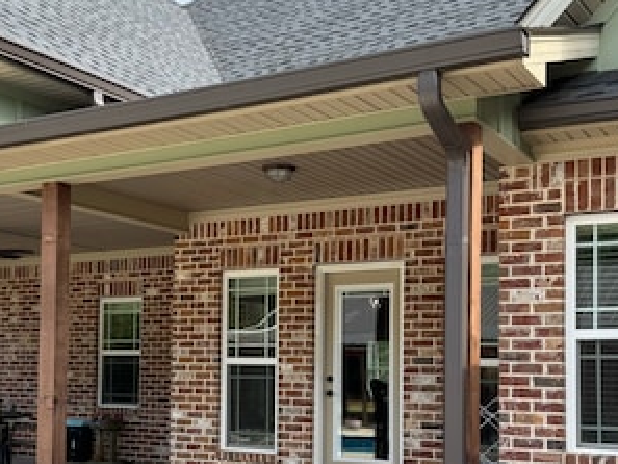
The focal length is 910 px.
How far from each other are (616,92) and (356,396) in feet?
12.5

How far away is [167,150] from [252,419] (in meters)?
3.43

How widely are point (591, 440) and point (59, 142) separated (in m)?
3.96

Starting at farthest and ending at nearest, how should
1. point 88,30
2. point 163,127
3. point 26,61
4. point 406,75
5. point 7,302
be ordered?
point 7,302, point 88,30, point 26,61, point 163,127, point 406,75

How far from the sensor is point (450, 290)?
5.02m

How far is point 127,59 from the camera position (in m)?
8.12

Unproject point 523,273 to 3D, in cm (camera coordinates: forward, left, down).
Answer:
(606, -137, 28)

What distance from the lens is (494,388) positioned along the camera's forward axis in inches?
305

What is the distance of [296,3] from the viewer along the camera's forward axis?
369 inches

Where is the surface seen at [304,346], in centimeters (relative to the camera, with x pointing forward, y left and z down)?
(850, 4, 108)

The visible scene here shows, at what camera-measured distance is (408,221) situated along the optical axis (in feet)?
26.9

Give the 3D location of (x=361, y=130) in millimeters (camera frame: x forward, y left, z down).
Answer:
(5557, -298, -595)

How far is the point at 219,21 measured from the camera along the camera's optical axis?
407 inches

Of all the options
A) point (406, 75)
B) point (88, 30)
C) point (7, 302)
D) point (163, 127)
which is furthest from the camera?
point (7, 302)

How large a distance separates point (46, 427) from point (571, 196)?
395cm

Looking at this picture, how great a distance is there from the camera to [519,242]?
6115mm

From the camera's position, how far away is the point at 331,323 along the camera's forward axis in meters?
8.55

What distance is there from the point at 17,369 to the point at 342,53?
7185mm

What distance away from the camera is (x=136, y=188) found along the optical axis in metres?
7.90

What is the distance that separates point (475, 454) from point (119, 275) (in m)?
7.48

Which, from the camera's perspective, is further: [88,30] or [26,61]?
[88,30]

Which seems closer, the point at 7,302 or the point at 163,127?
the point at 163,127

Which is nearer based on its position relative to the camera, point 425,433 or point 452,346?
point 452,346
